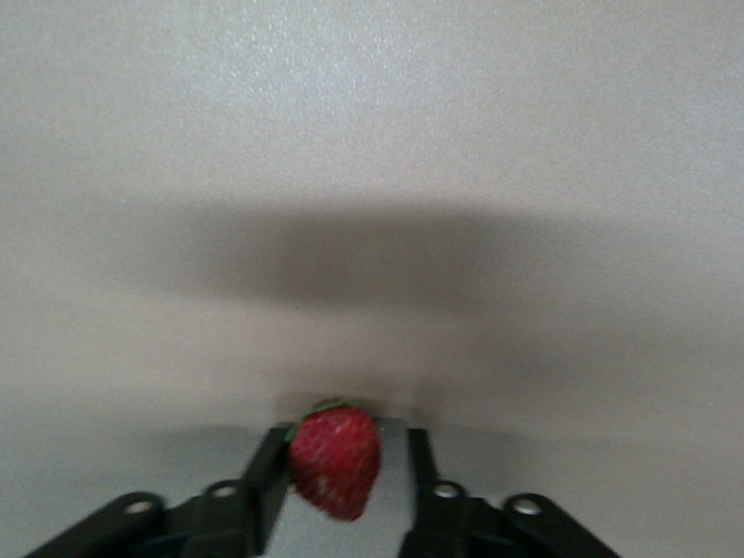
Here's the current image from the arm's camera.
The red strawberry at (334, 446) measures 1.2 inches across.
The distance between the lens and the red strawberry at (334, 446) is 5.4 inches.
